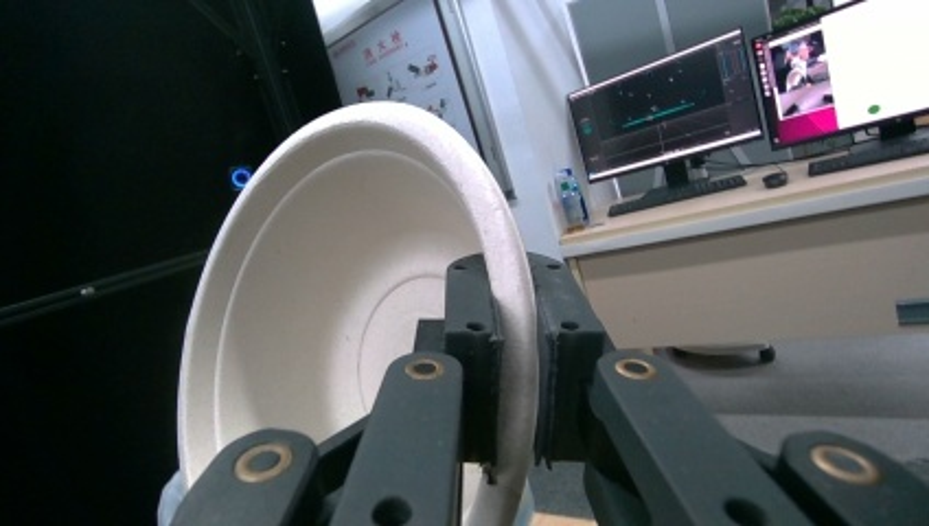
Measured across, the monitor at x=671, y=110 comes to 1.2 feet.
The estimated depth of the monitor at x=671, y=110 from the camera is 5.4 feet.
